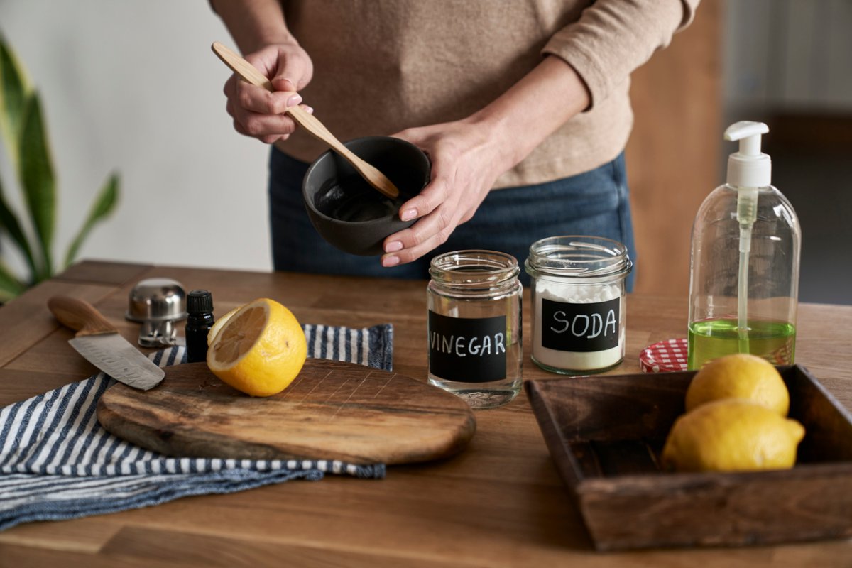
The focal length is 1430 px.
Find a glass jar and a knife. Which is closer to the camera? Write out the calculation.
Glass jar: at (474, 325), depth: about 106.8 cm
Knife: at (105, 344), depth: about 119.6 cm
Comparison: 106.8 < 119.6
Answer: glass jar
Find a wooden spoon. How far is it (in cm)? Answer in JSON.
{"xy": [308, 122], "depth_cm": 112.4}
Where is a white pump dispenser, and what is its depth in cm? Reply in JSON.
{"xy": [745, 260], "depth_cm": 110.0}
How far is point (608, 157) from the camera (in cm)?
142.7
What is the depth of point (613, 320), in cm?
112.7
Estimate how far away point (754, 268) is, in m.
1.11
